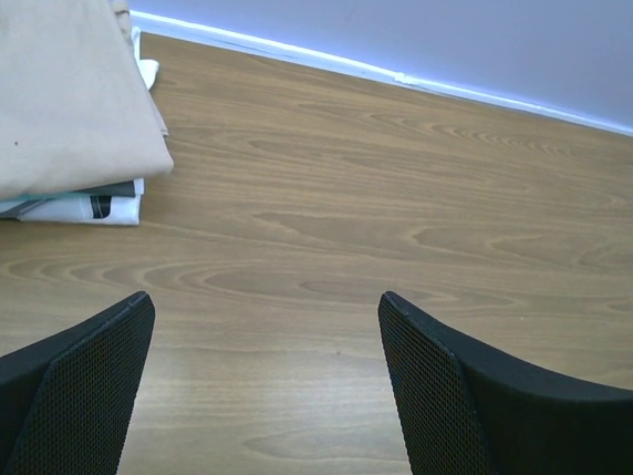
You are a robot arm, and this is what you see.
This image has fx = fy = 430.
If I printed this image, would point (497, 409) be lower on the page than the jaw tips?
yes
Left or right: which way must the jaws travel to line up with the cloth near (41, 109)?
left
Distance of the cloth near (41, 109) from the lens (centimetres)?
34.1
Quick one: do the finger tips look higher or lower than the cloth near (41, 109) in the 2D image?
lower
